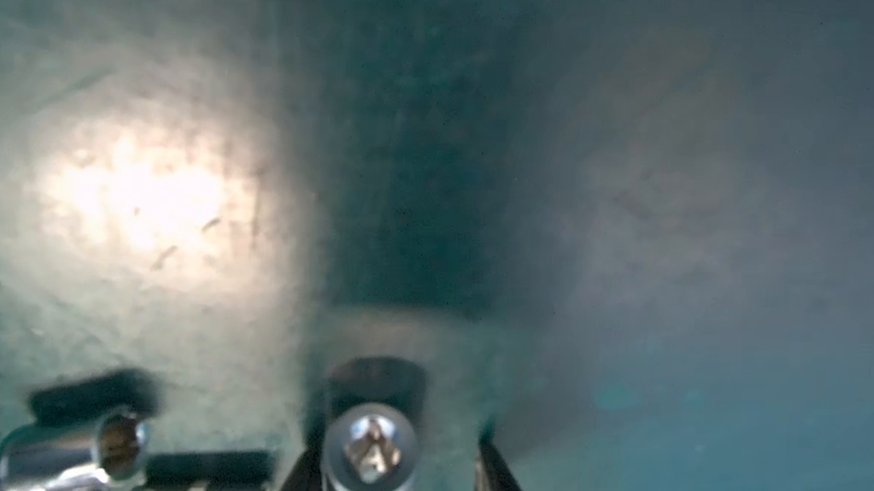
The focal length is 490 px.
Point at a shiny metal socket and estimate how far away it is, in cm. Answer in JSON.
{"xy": [372, 440], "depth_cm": 8.1}
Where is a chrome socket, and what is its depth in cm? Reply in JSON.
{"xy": [83, 459], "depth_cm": 7.5}
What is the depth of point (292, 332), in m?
0.075
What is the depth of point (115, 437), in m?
0.078
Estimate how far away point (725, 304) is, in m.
0.072
